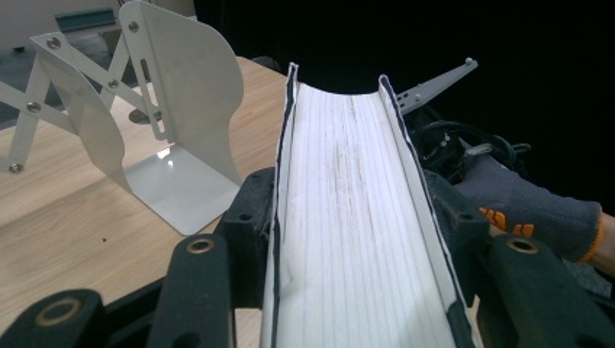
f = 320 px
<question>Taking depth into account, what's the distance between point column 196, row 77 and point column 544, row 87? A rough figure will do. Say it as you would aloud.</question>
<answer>Seven hundred fifty millimetres.</answer>
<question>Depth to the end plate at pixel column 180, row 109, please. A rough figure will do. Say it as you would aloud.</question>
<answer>Three hundred fifty-four millimetres.</answer>
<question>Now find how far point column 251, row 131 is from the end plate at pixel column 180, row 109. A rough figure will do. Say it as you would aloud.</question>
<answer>One hundred fourteen millimetres.</answer>
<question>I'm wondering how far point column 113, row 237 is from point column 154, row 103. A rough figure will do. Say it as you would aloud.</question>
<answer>One hundred sixty millimetres.</answer>
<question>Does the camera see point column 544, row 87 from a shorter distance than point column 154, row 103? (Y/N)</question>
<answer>N.</answer>
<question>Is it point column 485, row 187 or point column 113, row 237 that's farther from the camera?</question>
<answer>Point column 113, row 237.</answer>
